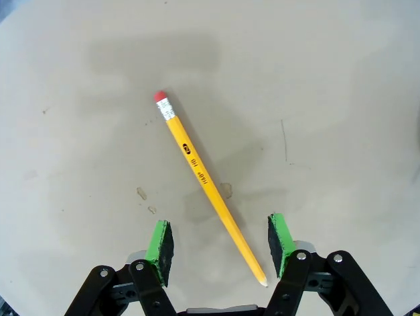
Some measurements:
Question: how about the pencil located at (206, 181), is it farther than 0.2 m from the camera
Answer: nope

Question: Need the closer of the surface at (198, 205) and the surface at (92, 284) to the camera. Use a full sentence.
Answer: Comparing how far the surface at (198, 205) and the surface at (92, 284) are from the camera, the nearer is the surface at (92, 284).

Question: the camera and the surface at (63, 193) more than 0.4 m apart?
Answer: nope

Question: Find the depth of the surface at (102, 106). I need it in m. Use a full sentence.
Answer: In camera coordinates, the surface at (102, 106) has a depth of 0.143 m.

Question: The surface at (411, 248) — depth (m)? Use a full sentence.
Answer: In this image, the depth of the surface at (411, 248) is roughly 0.199 m.

